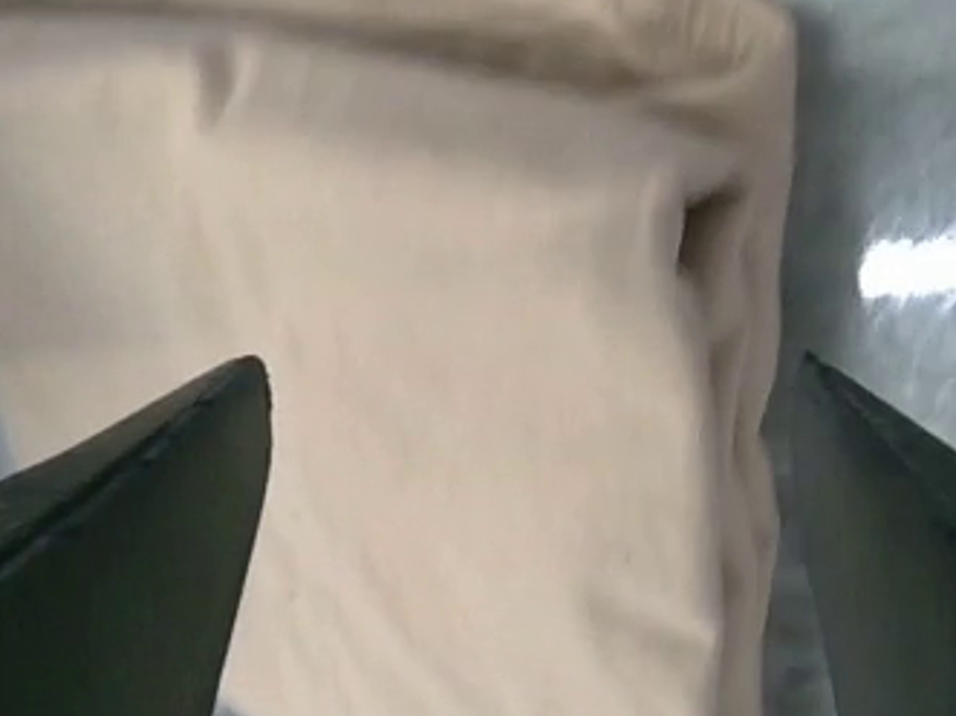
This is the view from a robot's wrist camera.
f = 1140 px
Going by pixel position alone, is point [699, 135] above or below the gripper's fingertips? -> Above.
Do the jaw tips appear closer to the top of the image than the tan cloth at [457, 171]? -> No.
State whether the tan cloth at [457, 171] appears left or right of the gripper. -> Left.
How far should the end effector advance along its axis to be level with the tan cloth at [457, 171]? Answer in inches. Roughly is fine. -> Roughly 2 in.
